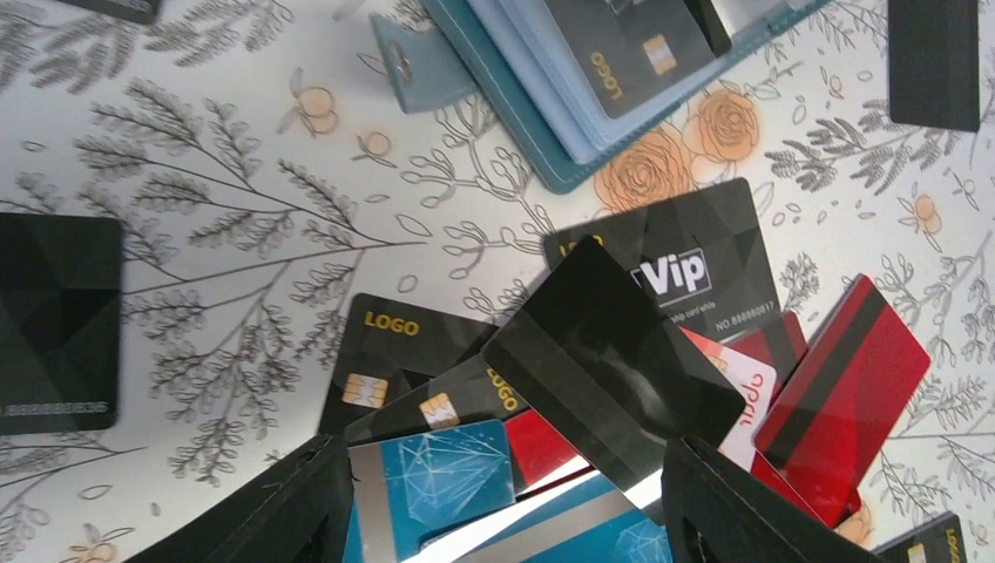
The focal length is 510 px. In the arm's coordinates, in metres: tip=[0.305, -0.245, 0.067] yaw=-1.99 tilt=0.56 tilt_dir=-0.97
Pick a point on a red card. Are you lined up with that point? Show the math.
Red card: pixel (844, 398)
Spot straight below the gripper: (447, 403)
Offset right in the image ≈ 0.157 m
Offset up in the image ≈ -0.010 m
Image right, in the arm's axes = (cos(yaw), sin(yaw)) = (cos(-1.99), sin(-1.99)) = (-0.407, -0.913)
Image up, in the arm's axes = (-sin(yaw), cos(yaw)) = (0.913, -0.407)
Move = offset right · image right + offset up · image up = 0.157 · (-0.407, -0.913) + (-0.010) · (0.913, -0.407) = (-0.073, -0.139) m
New position = tip + move = (0.305, -0.245) + (-0.073, -0.139) = (0.232, -0.384) m
Length of the move = √((-0.073)² + (-0.139)²) = 0.157 m
Lined up (within 0.02 m)? 0.157 ≥ 0.02, so no
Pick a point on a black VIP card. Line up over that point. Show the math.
Black VIP card: pixel (685, 243)
Spot straight below the gripper: (447, 403)
Offset right in the image ≈ 0.085 m
Offset up in the image ≈ 0.049 m
Image right, in the arm's axes = (cos(yaw), sin(yaw)) = (cos(-1.99), sin(-1.99)) = (-0.407, -0.913)
Image up, in the arm's axes = (-sin(yaw), cos(yaw)) = (0.913, -0.407)
Move = offset right · image right + offset up · image up = 0.085 · (-0.407, -0.913) + 0.049 · (0.913, -0.407) = (0.010, -0.098) m
New position = tip + move = (0.305, -0.245) + (0.010, -0.098) = (0.315, -0.343) m
Length of the move = √(0.010² + (-0.098)²) = 0.099 m
Already lined up (within 0.02 m)? 0.099 ≥ 0.02, so no
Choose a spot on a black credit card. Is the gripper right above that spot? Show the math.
Black credit card: pixel (60, 251)
Spot straight below the gripper: (447, 403)
Offset right in the image ≈ -0.097 m
Offset up in the image ≈ 0.043 m
Image right, in the arm's axes = (cos(yaw), sin(yaw)) = (cos(-1.99), sin(-1.99)) = (-0.407, -0.913)
Image up, in the arm's axes = (-sin(yaw), cos(yaw)) = (0.913, -0.407)
Move = offset right · image right + offset up · image up = -0.097 · (-0.407, -0.913) + 0.043 · (0.913, -0.407) = (0.079, 0.071) m
New position = tip + move = (0.305, -0.245) + (0.079, 0.071) = (0.384, -0.174) m
Length of the move = √(0.079² + 0.071²) = 0.106 m
Lined up (within 0.02 m)? 0.106 ≥ 0.02, so no
